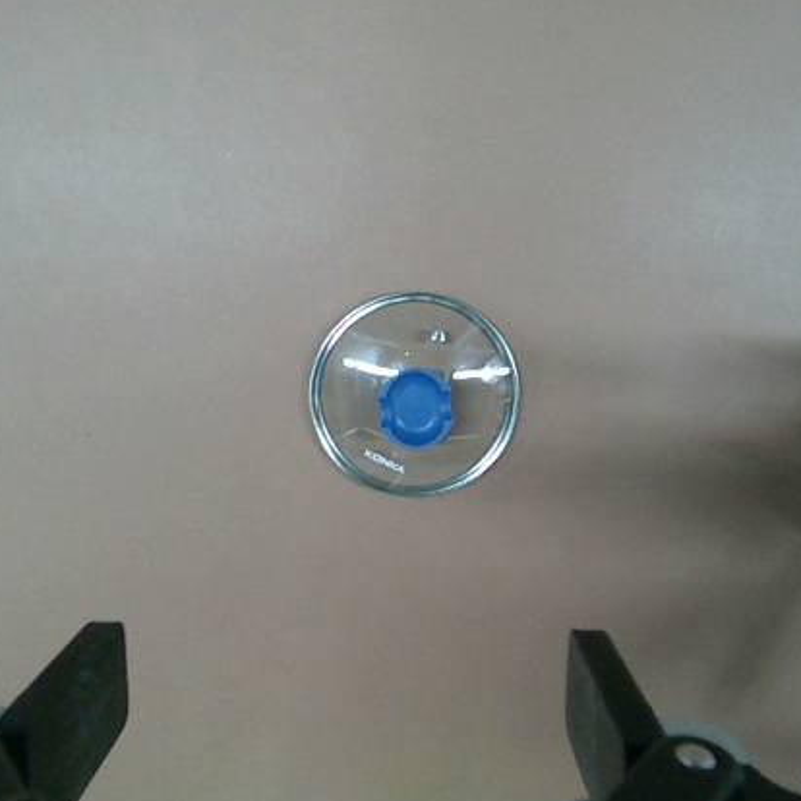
Question: Which direction, left or right, aligns the end effector with the blue knob? Reply in plain English.
Answer: Relative to my fingers, the blue knob is on my right.

Question: Give me the range from the camera to the blue knob. Reply in plain English.
Answer: Seen from the camera, the blue knob lies at a depth of 56 centimetres.

Question: On the wrist camera, does the arm need to shift up or down to be pointed dead at the blue knob? Reply in plain English.
Answer: To line up on the blue knob, the camera view shows the gripper should go up.

